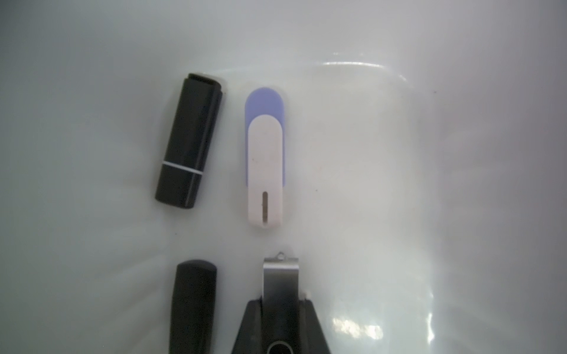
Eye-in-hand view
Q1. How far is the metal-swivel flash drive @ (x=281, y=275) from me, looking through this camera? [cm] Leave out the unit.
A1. 9.0

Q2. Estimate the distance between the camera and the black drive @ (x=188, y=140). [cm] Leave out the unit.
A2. 8.9

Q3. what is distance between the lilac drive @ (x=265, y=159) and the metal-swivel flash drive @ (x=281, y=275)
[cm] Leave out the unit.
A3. 5.0

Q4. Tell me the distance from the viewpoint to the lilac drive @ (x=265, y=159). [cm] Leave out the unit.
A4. 9.1

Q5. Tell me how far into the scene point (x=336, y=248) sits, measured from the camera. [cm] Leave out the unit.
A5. 10.0

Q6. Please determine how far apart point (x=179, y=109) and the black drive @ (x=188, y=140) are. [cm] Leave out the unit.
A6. 1.4

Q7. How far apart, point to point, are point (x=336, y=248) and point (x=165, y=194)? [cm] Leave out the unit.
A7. 8.5

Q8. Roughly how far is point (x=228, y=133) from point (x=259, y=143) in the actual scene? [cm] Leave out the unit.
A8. 1.8

